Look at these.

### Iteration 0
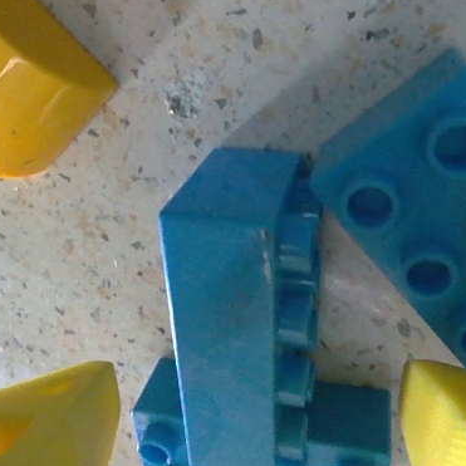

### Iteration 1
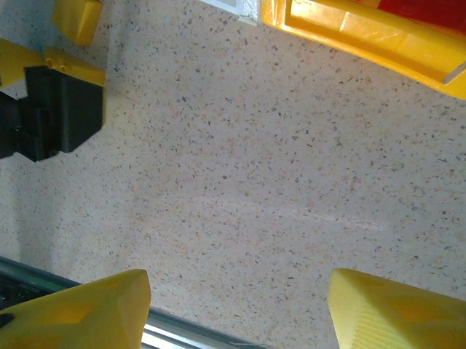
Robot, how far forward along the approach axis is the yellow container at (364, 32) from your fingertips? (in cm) 9.4 centimetres ahead.
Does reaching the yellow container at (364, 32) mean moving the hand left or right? Looks like right.
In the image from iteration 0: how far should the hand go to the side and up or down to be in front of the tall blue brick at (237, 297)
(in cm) Translate 0.3 centimetres to the left and 2.1 centimetres up.
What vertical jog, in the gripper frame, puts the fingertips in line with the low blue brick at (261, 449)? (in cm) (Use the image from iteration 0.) That's 1.6 centimetres down, gripper frame.
